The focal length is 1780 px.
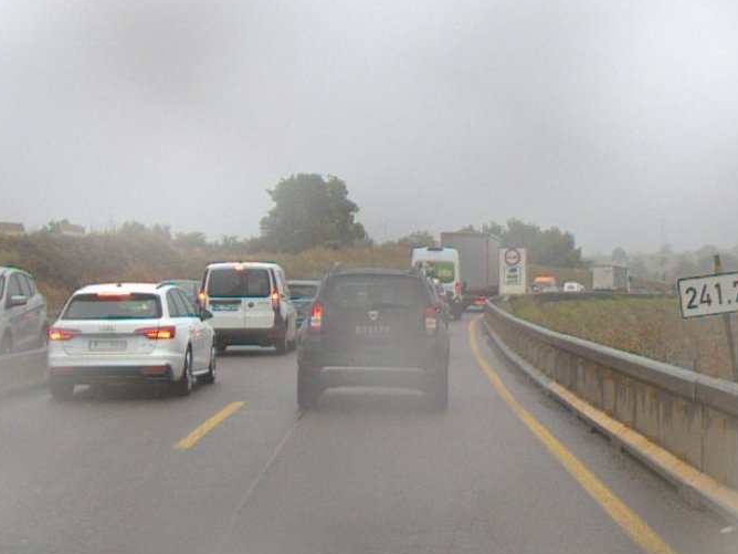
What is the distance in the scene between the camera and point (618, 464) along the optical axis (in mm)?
14221

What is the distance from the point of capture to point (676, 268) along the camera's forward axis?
14241 mm

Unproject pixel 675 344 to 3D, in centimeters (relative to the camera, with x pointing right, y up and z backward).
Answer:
(246, -51, -1421)

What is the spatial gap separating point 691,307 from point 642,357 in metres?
0.54

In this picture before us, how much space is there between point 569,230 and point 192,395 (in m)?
8.82

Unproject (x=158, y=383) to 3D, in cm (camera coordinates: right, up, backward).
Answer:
(-260, -125, -2207)

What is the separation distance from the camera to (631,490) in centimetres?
1414

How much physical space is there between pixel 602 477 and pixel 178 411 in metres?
7.20

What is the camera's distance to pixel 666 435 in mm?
14106

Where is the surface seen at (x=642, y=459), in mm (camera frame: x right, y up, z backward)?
(2188, -1392, -14249)

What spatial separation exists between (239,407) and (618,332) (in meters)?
7.67

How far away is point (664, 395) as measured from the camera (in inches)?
558

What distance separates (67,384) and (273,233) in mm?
3516

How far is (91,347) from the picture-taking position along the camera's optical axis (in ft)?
72.1

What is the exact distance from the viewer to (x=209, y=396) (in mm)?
22824

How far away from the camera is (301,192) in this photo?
20389 millimetres

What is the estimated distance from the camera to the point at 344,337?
2037cm

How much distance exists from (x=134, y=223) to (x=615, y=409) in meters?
7.58
